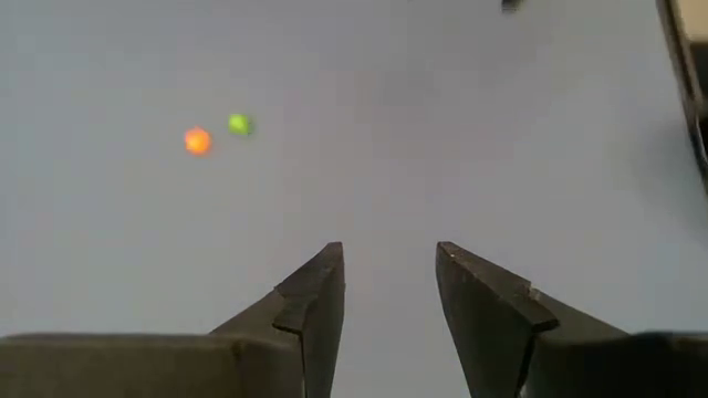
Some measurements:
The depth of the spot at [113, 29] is 27.4 cm.
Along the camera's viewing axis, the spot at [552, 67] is 28.2 cm out.
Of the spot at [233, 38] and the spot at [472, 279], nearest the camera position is the spot at [472, 279].
